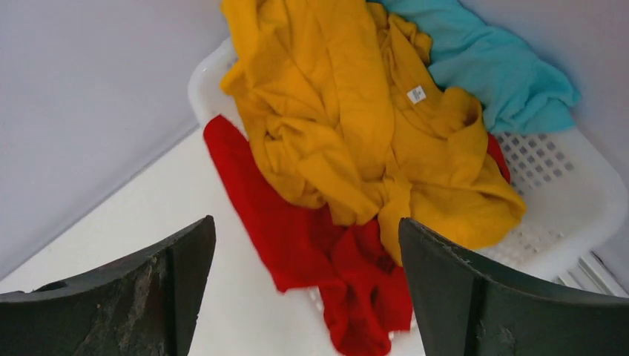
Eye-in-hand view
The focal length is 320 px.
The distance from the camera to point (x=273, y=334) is 37.7 centimetres.
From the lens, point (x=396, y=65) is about 33.9 centimetres away.
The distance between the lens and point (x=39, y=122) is 34.4 centimetres.
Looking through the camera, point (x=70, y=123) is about 36.4 centimetres away.
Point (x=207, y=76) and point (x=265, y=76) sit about 6.5 centimetres from each other.
